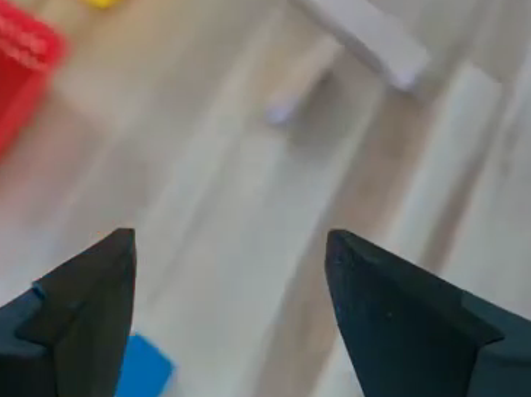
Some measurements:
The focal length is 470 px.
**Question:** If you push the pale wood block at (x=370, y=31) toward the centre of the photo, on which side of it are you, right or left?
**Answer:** right

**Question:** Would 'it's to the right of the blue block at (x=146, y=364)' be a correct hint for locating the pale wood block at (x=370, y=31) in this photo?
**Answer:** yes

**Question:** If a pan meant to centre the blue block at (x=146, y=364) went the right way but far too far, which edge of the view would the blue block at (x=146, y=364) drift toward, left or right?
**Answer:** right

